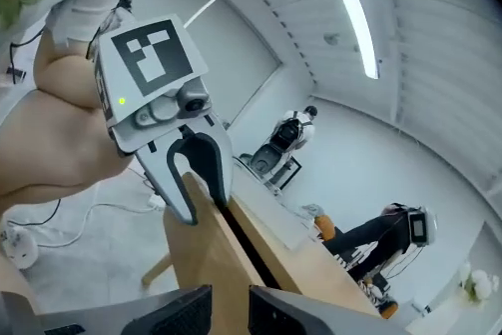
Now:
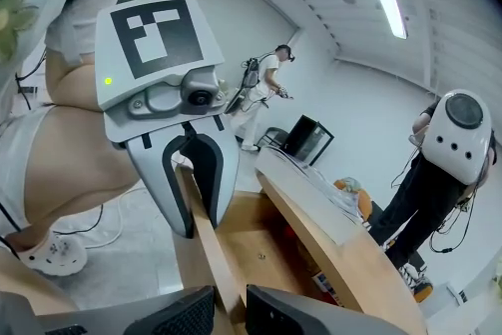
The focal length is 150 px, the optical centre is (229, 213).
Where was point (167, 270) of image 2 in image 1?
[120, 280]
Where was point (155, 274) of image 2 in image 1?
[107, 283]
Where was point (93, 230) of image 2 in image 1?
[47, 226]
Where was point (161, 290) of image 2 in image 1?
[112, 299]
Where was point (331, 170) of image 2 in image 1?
[297, 197]
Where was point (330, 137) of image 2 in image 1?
[298, 166]
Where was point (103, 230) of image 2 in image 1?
[59, 230]
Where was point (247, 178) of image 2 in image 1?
hidden
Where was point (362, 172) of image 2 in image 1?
[327, 200]
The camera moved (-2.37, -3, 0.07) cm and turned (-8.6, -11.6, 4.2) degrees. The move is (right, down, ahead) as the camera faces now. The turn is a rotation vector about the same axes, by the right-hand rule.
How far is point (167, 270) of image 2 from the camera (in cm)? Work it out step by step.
Same point in image 1: (120, 280)
Lens distortion: too large to triangulate
Depth by eye ≈ 49.8 cm
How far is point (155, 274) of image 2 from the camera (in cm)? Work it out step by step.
Same point in image 1: (107, 283)
Lens distortion: too large to triangulate
Depth by eye ≈ 46.9 cm
